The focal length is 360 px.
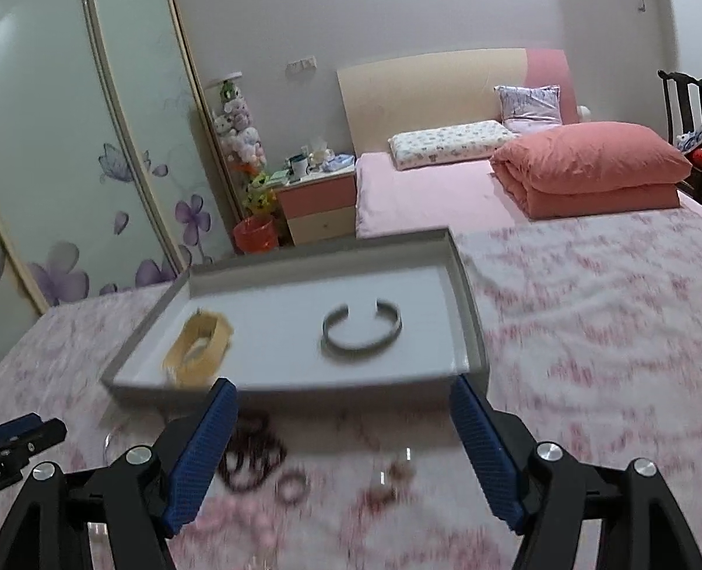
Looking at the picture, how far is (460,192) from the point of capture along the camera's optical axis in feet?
4.452

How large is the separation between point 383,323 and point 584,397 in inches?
7.03

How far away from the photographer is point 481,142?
1.623 meters

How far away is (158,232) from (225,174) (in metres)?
0.860

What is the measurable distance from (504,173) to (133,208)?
1.592 metres

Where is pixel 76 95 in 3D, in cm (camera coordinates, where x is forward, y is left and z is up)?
(98.7, 110.8, 77.7)

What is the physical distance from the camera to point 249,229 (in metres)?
2.129

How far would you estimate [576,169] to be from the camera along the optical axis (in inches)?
36.35

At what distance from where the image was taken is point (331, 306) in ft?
1.150

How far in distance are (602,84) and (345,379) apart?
8.852 ft

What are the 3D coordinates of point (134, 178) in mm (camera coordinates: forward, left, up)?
(1388, 992, 492)

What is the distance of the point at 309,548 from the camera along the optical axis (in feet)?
0.519

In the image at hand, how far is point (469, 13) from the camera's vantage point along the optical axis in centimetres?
164.1

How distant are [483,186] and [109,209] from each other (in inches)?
60.66

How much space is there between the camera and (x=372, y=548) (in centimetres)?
15.3

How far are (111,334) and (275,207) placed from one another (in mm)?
1818

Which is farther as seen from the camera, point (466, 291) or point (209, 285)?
point (209, 285)

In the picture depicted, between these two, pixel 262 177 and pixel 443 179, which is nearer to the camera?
pixel 443 179

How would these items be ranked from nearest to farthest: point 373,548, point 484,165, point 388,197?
point 373,548 → point 388,197 → point 484,165

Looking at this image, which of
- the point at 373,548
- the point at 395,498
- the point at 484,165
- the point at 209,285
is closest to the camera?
the point at 373,548

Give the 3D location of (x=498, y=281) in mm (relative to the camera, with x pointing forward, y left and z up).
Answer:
(327, -142, 4)

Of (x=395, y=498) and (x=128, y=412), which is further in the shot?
(x=128, y=412)

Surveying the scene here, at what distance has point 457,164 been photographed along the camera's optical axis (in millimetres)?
1651
